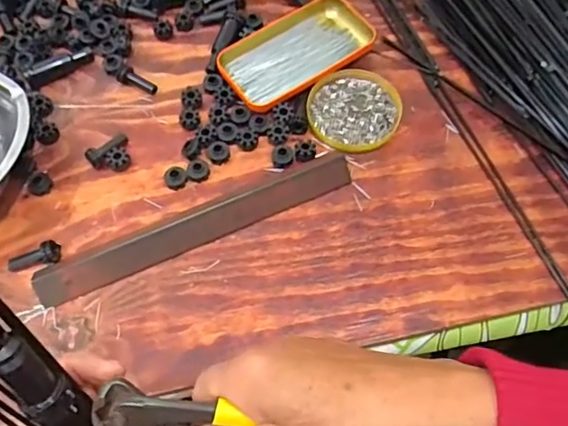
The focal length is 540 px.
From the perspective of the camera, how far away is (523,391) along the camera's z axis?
20.7 centimetres

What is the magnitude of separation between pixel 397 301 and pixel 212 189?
18.0 cm

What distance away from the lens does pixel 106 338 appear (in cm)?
40.5

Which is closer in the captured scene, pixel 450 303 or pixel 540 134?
pixel 450 303

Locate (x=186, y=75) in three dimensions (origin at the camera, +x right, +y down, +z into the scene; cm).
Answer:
(-9.4, -13.3, 51.9)

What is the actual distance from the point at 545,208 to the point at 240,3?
0.351 meters

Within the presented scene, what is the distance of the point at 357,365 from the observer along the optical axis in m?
0.230

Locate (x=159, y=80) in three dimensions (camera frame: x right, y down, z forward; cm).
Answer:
(-12.0, -12.7, 51.5)

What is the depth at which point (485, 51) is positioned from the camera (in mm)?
512

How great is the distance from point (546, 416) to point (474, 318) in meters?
0.219

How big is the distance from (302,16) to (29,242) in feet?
1.092

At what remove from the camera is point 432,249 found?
0.435 m

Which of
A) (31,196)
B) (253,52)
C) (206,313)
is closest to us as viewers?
(206,313)

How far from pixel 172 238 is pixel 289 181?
109 millimetres

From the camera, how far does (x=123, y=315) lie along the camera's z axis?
0.414m

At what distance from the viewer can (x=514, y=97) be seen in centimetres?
49.3

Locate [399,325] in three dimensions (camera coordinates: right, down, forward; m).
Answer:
(0.088, 0.086, 0.409)

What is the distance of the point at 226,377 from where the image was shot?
0.259m

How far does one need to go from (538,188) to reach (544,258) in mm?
65

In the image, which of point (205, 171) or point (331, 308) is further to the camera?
point (205, 171)

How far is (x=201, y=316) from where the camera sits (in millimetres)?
412

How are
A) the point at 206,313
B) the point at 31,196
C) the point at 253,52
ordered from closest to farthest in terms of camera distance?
the point at 206,313 → the point at 31,196 → the point at 253,52
